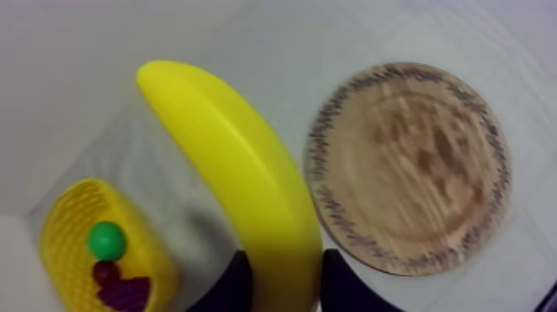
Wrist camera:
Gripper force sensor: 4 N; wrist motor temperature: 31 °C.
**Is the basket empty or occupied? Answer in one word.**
Occupied

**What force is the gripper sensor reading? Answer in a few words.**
4 N

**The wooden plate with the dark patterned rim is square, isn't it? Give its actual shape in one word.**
Round

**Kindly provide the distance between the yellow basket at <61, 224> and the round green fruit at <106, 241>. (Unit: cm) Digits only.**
8.7

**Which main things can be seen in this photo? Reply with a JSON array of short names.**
["banana", "wooden plate", "basket", "green ball-shaped object", "dark red objects", "black gripper fingers"]

